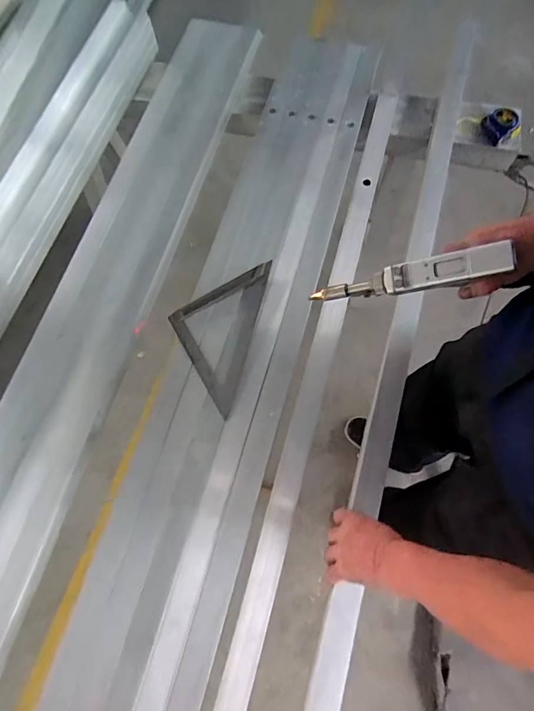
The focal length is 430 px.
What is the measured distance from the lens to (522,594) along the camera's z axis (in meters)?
0.326

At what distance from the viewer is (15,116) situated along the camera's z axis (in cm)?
108.1

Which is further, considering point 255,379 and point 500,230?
point 255,379

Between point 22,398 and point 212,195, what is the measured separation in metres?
0.957

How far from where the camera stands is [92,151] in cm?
98.1

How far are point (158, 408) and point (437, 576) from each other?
46.9cm

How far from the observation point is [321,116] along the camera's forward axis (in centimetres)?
88.9

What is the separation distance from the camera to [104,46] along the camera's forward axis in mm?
873

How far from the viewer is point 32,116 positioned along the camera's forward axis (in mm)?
1093

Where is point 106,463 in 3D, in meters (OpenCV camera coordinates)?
(-0.457, 0.308, 1.214)

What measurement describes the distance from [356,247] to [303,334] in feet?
0.720

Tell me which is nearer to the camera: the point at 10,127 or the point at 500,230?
the point at 500,230

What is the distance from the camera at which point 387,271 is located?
0.502 m

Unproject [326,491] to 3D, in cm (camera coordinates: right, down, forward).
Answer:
(17.3, 39.8, 125.2)

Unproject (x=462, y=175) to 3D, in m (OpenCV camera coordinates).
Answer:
(0.424, -0.391, 0.928)

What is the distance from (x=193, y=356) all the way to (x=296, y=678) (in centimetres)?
94.2

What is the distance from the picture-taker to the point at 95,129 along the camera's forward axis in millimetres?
973

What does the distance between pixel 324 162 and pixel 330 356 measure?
0.396 meters

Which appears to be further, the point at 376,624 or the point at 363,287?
the point at 376,624

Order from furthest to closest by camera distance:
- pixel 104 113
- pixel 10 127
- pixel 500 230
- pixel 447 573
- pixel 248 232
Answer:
pixel 10 127 → pixel 104 113 → pixel 248 232 → pixel 500 230 → pixel 447 573

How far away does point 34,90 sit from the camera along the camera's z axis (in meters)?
1.006

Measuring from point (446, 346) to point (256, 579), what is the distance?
1.528 feet

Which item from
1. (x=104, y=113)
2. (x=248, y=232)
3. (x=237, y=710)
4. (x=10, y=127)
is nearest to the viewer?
(x=237, y=710)
